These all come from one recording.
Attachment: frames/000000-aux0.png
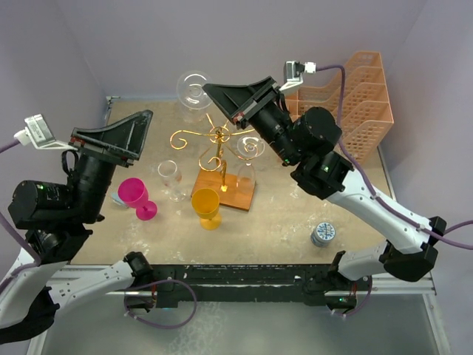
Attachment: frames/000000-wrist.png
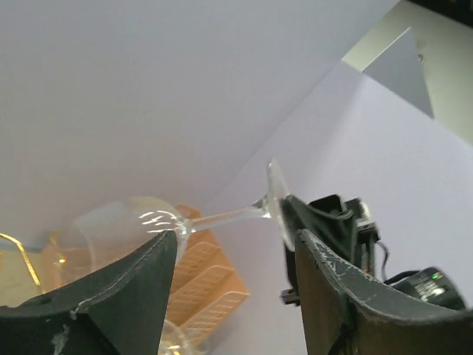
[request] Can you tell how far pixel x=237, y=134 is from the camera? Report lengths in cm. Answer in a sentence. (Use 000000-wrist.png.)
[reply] The scene depth at pixel x=237, y=134 is 101.6 centimetres.
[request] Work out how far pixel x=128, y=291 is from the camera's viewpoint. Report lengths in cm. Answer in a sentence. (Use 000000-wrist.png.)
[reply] The distance between the camera and pixel x=128, y=291 comes out to 8.9 centimetres.
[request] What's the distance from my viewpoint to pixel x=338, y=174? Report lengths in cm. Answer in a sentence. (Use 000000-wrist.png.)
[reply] Judging by eye, pixel x=338, y=174 is 94.4 centimetres from the camera.
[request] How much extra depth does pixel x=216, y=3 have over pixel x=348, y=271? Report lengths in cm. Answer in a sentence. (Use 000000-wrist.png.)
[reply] The range offset of pixel x=216, y=3 beyond pixel x=348, y=271 is 62.7 centimetres.
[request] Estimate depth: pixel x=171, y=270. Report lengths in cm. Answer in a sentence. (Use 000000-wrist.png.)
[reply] The distance between the camera and pixel x=171, y=270 comes out to 13.7 centimetres.
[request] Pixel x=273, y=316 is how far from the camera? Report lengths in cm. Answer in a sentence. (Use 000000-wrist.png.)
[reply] The depth of pixel x=273, y=316 is 90.9 centimetres.
